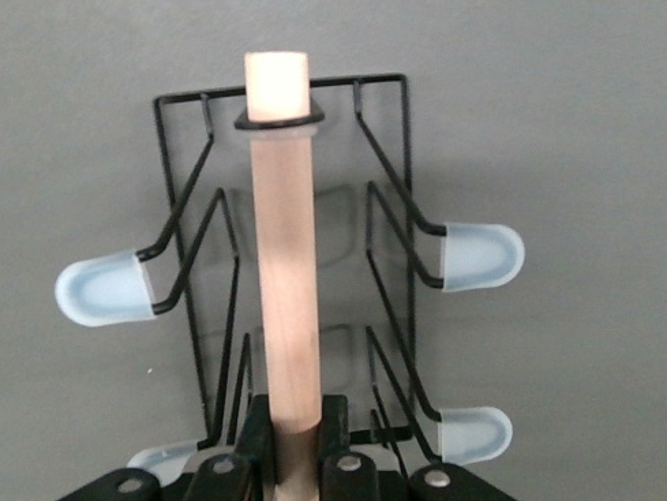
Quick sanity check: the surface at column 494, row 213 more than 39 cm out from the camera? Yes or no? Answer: no
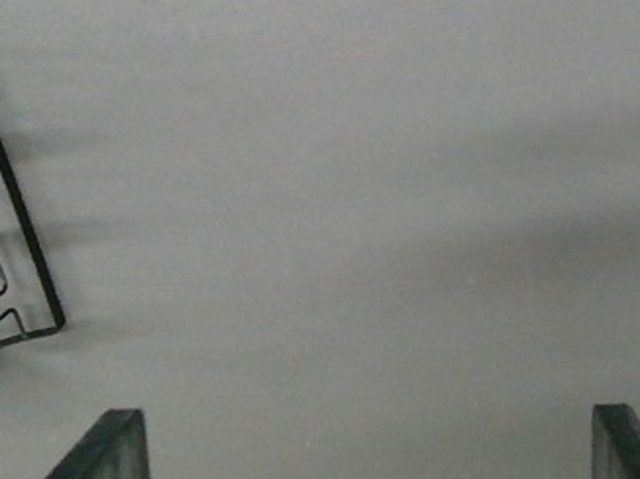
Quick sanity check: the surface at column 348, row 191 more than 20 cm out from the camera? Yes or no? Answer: yes
